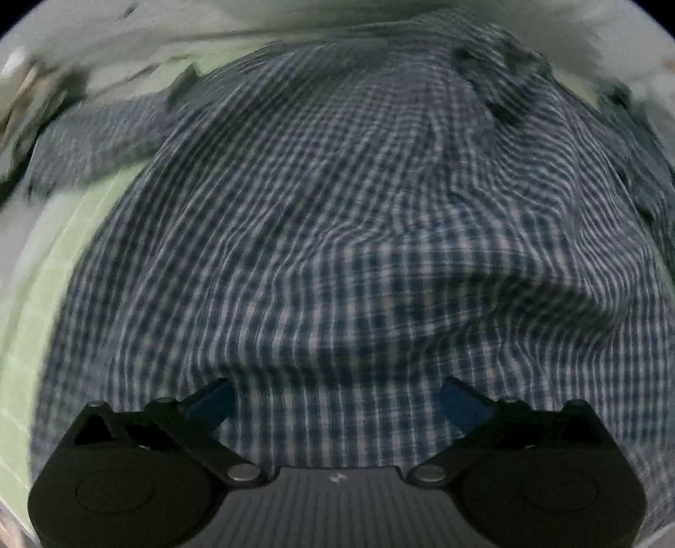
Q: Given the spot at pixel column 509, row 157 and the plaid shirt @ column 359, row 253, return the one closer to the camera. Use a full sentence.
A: Checking the spot at pixel column 509, row 157 against the plaid shirt @ column 359, row 253, the one with less depth is the plaid shirt @ column 359, row 253.
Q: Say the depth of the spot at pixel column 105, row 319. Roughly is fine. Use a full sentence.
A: The spot at pixel column 105, row 319 has a depth from the camera of 18 cm.
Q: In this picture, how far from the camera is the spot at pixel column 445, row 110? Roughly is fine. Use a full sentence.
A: The camera depth at the spot at pixel column 445, row 110 is 22 cm.
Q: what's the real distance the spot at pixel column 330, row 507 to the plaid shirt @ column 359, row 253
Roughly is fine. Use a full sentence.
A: A straight line from the spot at pixel column 330, row 507 to the plaid shirt @ column 359, row 253 would be 12 cm long.
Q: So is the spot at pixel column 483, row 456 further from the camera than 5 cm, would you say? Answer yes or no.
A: yes
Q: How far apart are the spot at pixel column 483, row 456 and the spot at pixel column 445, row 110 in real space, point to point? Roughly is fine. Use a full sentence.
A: The vector from the spot at pixel column 483, row 456 to the spot at pixel column 445, row 110 has a length of 26 cm.
